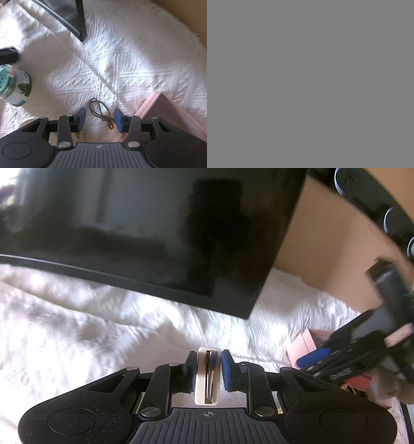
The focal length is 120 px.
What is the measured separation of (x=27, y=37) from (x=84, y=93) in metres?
0.208

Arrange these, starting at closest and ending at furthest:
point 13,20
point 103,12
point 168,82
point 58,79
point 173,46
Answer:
point 173,46
point 168,82
point 103,12
point 58,79
point 13,20

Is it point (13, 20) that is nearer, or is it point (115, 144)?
point (115, 144)

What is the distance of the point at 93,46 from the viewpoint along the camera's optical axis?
0.232m

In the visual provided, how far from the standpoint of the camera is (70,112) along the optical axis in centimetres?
21.8

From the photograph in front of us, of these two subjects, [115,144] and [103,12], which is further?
[103,12]

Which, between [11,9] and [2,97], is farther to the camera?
[11,9]

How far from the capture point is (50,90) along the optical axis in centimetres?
23.4

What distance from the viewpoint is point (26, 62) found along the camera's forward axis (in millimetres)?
233

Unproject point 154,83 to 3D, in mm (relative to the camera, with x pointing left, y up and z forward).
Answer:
(-87, 1, 186)

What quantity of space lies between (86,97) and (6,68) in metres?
0.176

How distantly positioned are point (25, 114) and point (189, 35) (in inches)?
13.96

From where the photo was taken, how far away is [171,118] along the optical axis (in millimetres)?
151

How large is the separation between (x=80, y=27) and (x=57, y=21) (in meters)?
0.177

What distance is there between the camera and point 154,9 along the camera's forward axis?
0.144m

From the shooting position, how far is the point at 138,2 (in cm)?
14.8

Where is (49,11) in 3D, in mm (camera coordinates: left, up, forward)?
(113, 153, 192)

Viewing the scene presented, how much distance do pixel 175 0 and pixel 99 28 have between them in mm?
164

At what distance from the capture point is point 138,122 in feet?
0.277

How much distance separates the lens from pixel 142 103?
0.203 m

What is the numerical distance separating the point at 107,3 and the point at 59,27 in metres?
0.145

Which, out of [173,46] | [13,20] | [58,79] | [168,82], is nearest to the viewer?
[173,46]

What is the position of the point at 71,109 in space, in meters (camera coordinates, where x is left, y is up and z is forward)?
(0.062, -0.051, 0.219)
